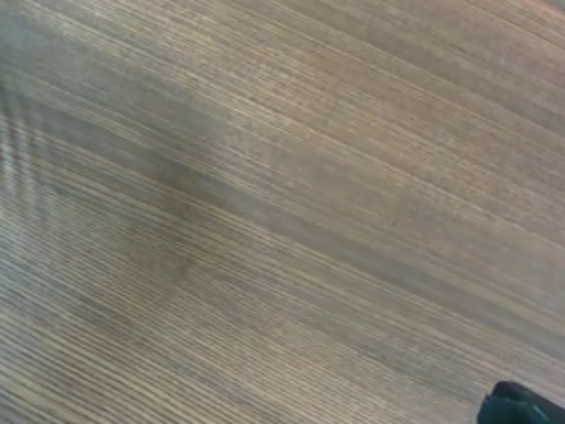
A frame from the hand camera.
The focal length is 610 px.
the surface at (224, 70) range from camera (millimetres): 352
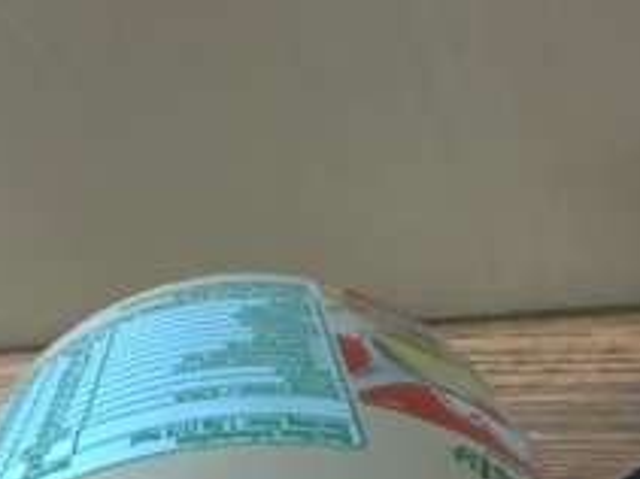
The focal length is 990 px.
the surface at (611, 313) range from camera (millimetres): 271
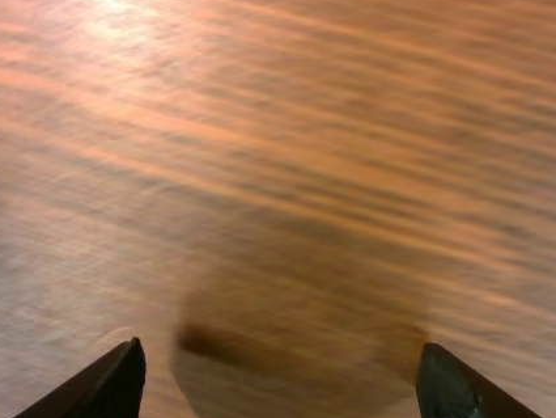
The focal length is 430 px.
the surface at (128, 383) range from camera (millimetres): 87
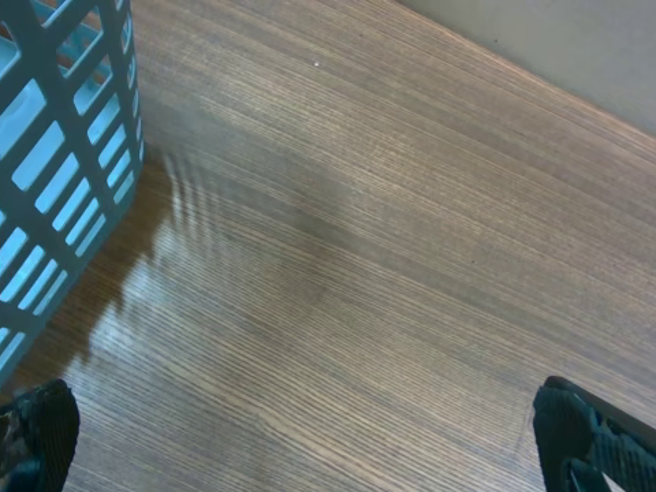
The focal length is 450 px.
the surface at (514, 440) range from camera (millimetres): 300
